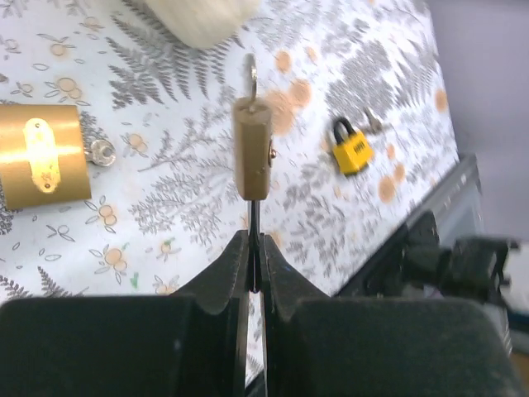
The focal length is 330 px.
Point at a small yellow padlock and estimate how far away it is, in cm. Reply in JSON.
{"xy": [353, 152], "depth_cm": 37.9}
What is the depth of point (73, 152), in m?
0.221
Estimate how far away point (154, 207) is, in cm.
27.3
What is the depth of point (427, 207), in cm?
54.1
